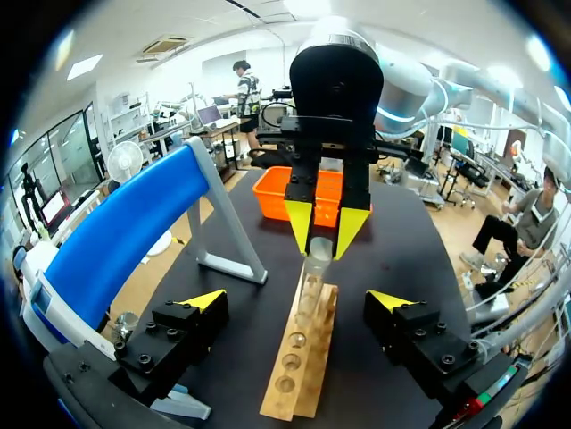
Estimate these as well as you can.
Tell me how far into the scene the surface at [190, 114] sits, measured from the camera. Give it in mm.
2035 mm
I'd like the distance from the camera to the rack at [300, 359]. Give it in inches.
7.1 in
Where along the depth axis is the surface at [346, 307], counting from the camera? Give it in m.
0.314 m
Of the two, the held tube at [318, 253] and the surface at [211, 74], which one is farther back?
the surface at [211, 74]
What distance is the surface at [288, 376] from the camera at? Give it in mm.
162 mm
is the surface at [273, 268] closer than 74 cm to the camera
yes
